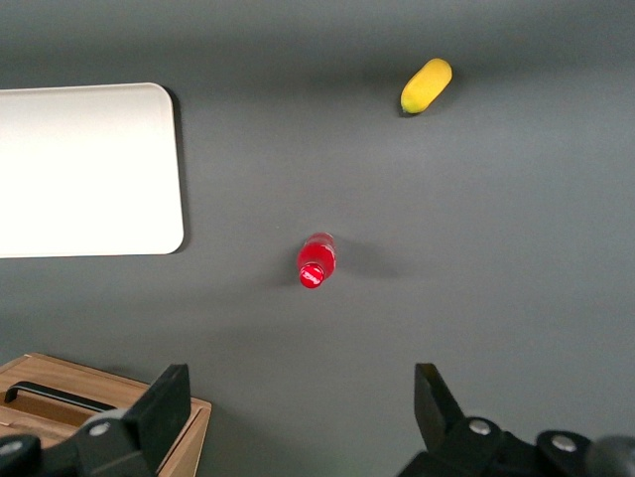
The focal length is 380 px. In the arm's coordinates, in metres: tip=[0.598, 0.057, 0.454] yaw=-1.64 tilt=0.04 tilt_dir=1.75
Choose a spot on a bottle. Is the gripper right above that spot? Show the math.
Bottle: pixel (317, 259)
Going straight down, the gripper lands at: (328, 232)
Error right in the image ≈ -0.009 m
Error up in the image ≈ -0.015 m
Image right, in the arm's axes = (cos(yaw), sin(yaw)) = (cos(-1.64), sin(-1.64)) = (-0.069, -0.998)
Image up, in the arm's axes = (-sin(yaw), cos(yaw)) = (0.998, -0.069)
Move = error right × image right + error up × image up = -0.009 × (-0.069, -0.998) + (-0.015) × (0.998, -0.069) = (-0.014, 0.010) m
Goal = tip + move = (0.598, 0.057) + (-0.014, 0.010) = (0.584, 0.067) m
Length of the move = √((-0.014)² + 0.010²) = 0.017 m
Lined up (within 0.02 m)? 0.017 < 0.02, so yes
